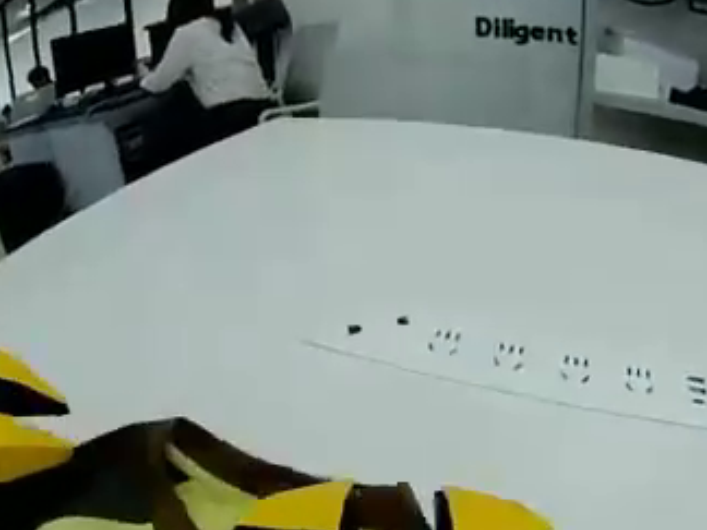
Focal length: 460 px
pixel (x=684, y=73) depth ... 1.49 m
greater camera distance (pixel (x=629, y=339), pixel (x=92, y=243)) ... pixel (x=92, y=243)
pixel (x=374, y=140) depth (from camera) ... 0.72 m
